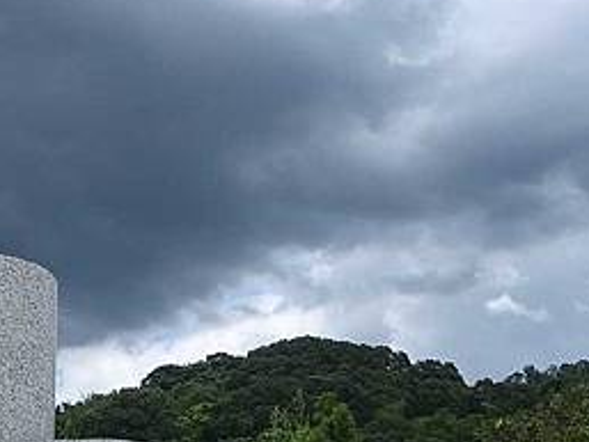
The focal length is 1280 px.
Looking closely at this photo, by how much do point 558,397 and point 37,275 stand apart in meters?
22.7

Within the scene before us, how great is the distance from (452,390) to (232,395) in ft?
37.1

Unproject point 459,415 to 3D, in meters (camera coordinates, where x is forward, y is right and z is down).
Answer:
(56.34, 7.29, 8.60)

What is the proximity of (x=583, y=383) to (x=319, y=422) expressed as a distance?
25280 millimetres

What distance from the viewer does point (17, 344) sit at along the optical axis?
76.4ft

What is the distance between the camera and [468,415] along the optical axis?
55204 mm

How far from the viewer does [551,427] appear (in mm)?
38063

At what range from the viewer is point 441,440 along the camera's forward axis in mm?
48105

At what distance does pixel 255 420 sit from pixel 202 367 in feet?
50.2

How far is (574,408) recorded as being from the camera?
1563 inches

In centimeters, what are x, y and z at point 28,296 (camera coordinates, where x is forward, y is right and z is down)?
(2355, -485, 138)

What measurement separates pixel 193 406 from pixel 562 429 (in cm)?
1955

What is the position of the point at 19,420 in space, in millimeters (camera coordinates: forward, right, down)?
(23168, -4924, 3574)

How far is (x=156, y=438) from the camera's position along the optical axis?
52179 millimetres

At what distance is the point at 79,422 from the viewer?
171 feet

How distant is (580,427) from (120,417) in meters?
23.0

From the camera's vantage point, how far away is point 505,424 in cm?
4011

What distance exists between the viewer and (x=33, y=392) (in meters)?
23.5
